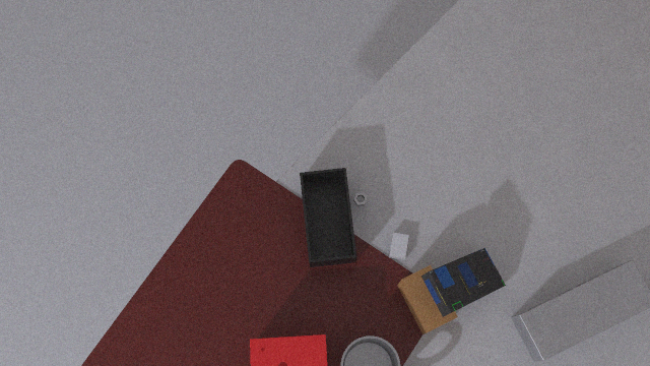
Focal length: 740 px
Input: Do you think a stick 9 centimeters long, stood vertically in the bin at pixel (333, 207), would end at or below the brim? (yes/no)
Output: No.
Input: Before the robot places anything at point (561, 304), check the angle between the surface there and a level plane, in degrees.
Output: Roughly 0 degrees.
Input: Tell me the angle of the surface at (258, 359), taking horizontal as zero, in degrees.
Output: Roughly 0 degrees.
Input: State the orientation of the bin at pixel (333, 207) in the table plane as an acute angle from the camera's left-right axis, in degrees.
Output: Roughly 84 degrees.
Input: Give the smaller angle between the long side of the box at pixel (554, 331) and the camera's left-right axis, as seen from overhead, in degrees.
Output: Roughly 25 degrees.
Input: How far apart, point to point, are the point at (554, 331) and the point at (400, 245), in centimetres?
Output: Roughly 26 centimeters.
